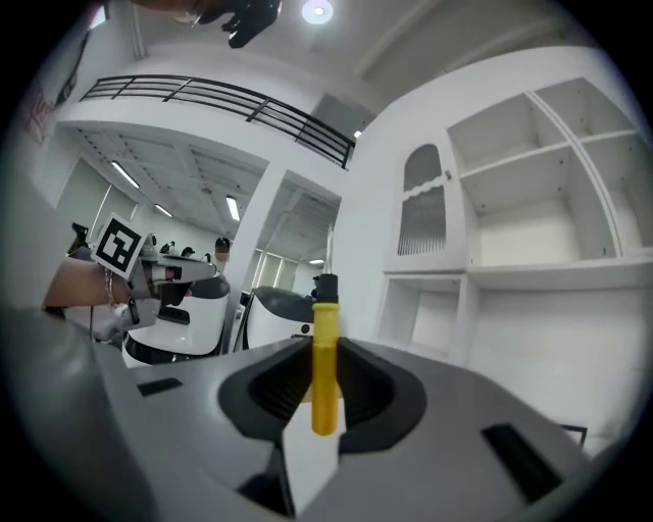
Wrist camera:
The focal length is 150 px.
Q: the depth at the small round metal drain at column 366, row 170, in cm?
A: This image doesn't seem to have a small round metal drain in it.
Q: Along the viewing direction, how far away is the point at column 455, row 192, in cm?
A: Around 37.8 centimetres.
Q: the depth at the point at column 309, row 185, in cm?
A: Around 182.0 centimetres.
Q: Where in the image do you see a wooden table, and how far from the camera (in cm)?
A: I can't find the wooden table in this picture.
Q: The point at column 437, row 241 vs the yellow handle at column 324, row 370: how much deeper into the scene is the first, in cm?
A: Around 30.9 centimetres.
